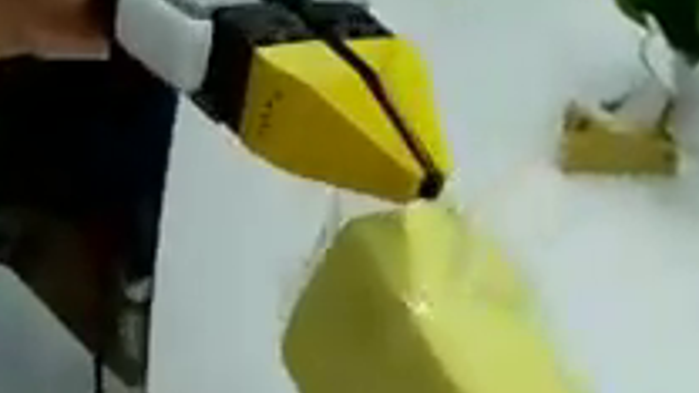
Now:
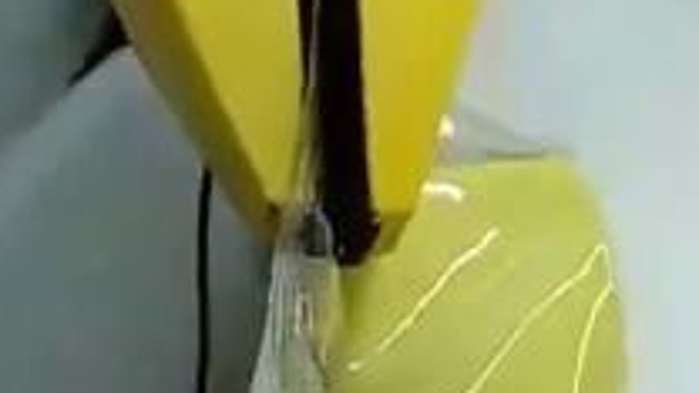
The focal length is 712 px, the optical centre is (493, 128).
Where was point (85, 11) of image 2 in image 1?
out of view
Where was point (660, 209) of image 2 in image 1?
hidden
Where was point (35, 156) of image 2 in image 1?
out of view
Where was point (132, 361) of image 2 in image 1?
out of view
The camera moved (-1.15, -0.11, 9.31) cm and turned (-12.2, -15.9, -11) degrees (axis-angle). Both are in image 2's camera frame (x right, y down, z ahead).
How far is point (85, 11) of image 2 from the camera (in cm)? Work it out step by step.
In image 1: out of view, so can't triangulate
Depth by eye ≈ 202.8 cm
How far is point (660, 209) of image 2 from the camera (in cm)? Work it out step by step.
In image 1: hidden, so can't triangulate
Depth by eye ≈ 49.1 cm
